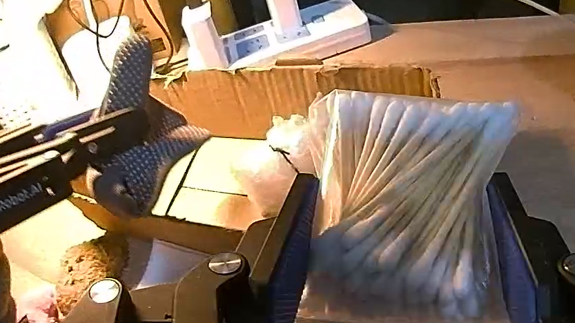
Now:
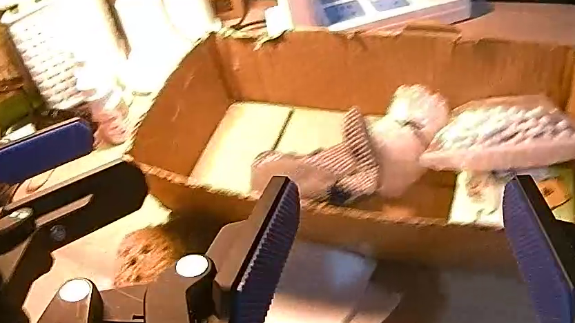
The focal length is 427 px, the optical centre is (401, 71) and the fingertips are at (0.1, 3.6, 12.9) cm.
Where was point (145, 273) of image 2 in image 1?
[77, 278]
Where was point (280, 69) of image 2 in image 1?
[187, 104]
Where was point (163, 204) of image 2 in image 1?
[95, 223]
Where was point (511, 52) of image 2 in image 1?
[369, 78]
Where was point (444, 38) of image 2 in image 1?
[309, 69]
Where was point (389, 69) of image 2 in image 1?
[272, 100]
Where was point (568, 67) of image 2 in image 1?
[426, 86]
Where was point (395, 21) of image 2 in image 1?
[293, 52]
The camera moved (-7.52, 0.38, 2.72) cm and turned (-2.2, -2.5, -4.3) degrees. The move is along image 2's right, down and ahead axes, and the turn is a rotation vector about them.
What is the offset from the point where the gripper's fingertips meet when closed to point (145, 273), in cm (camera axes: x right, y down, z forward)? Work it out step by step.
Same point in image 1: (77, 278)
Lens distortion: too large to triangulate
Estimated depth: about 18.1 cm
Right of the camera: about -13.9 cm
Down from the camera: about 10.9 cm
Offset = (right, down, depth) - fingertips = (-13.9, 10.9, 18.1) - (0.1, 3.6, 12.9) = (-14.0, 7.3, 5.2) cm
Is that point where the fingertips would close? no
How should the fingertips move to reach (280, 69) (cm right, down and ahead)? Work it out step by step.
Same point in image 1: (187, 104)
Lens distortion: too large to triangulate
Estimated depth: about 29.7 cm
Right of the camera: about -8.6 cm
Down from the camera: about -0.1 cm
Offset = (right, down, depth) - fingertips = (-8.6, -0.1, 29.7) - (0.1, 3.6, 12.9) = (-8.7, -3.7, 16.8) cm
Is that point where the fingertips would close? no
